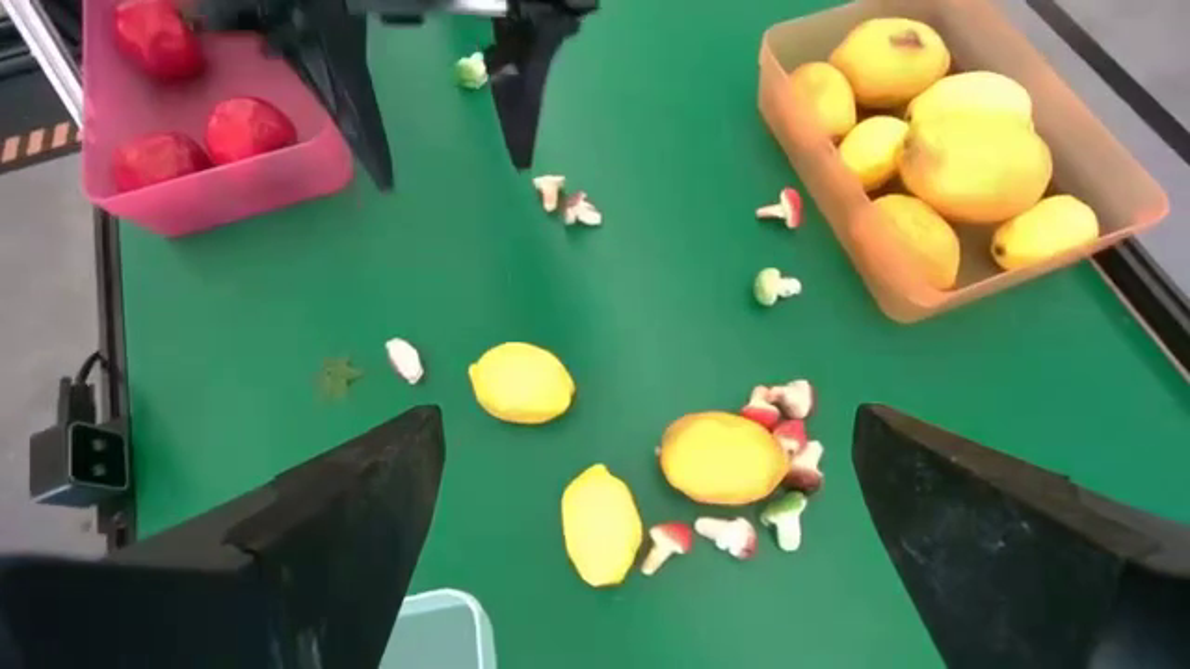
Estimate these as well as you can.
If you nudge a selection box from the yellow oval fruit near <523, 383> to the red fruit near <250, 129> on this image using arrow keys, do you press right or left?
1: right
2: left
2: left
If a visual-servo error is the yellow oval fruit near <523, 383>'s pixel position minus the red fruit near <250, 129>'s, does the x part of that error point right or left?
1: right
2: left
1: right
